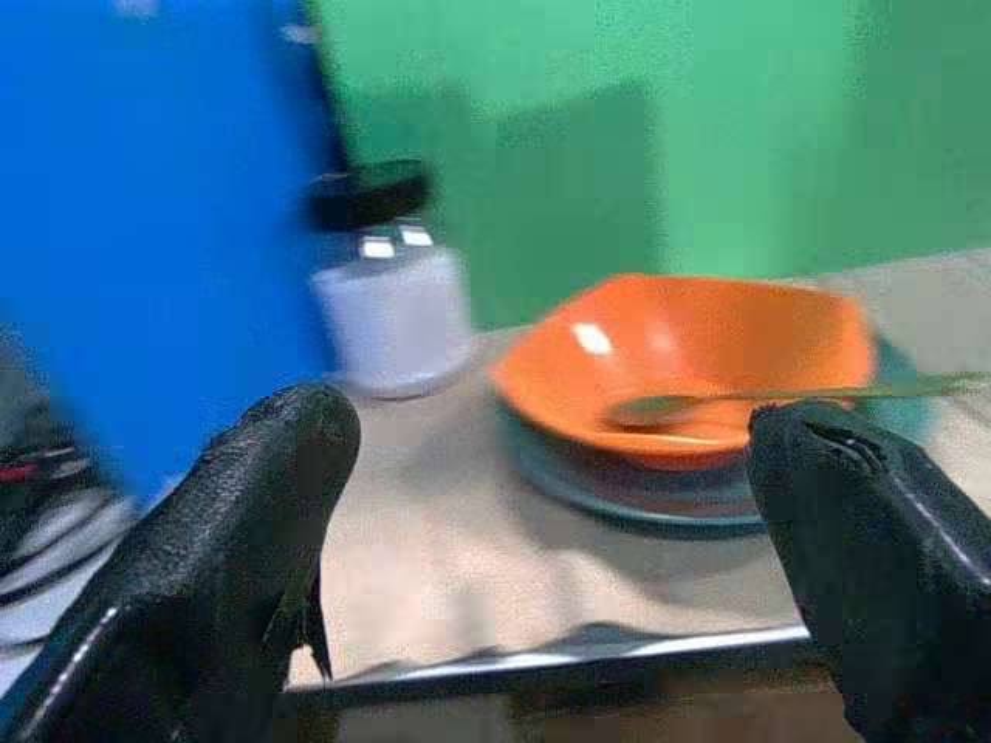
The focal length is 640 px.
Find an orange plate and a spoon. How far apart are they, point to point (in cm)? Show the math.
Orange plate: at (635, 336), depth ≈ 39.6 cm
Spoon: at (652, 410), depth ≈ 35.1 cm
Offset across the image ≈ 4.4 cm
Depth offset = 39.6 - 35.1 = 4.5 cm
Total distance = sqrt(offset across the image^2 + depth offset^2) = sqrt(4.4^2 + 4.5^2) = 6.3 cm
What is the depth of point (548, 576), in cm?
28.2
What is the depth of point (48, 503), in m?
0.395
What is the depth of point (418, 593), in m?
0.288
